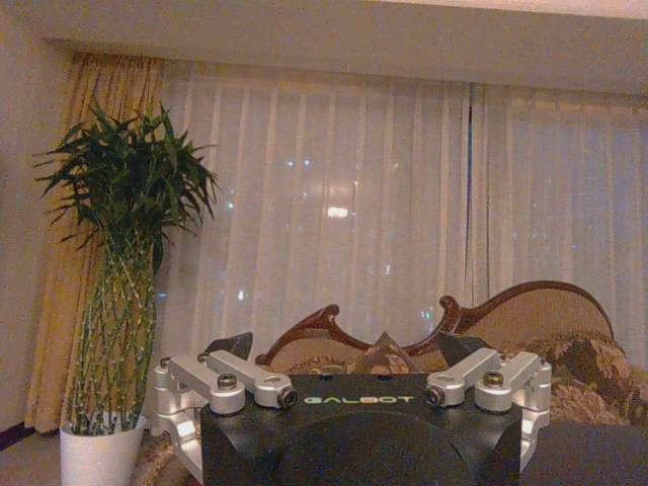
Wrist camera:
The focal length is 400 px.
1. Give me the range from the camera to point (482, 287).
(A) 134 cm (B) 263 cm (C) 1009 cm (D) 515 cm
B
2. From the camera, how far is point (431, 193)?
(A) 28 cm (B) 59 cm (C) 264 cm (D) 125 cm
C
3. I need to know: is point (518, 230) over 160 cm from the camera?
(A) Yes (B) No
A
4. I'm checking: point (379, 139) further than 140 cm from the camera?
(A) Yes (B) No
A
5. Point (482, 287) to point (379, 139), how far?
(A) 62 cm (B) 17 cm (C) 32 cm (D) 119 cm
D
